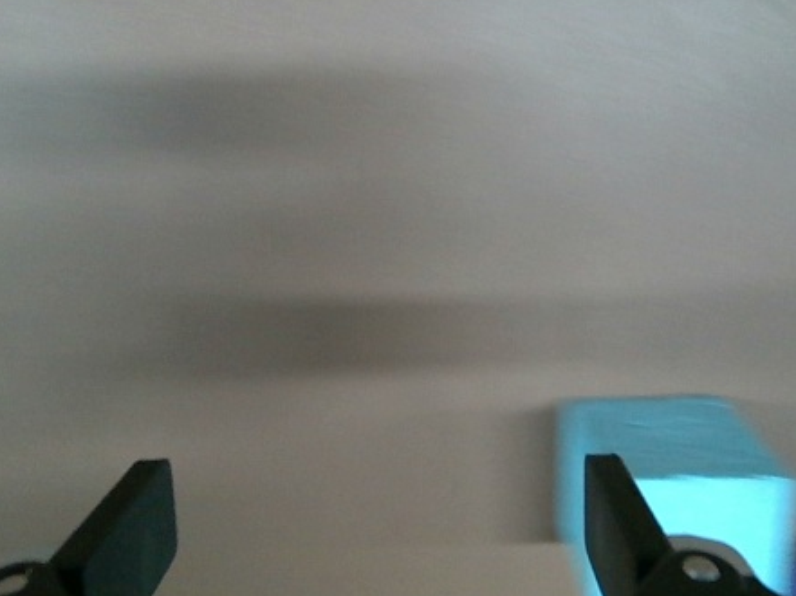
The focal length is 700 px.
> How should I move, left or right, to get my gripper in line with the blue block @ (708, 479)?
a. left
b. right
b
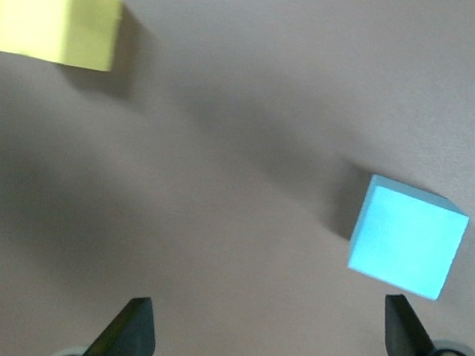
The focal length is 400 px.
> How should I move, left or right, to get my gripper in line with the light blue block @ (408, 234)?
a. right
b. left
a
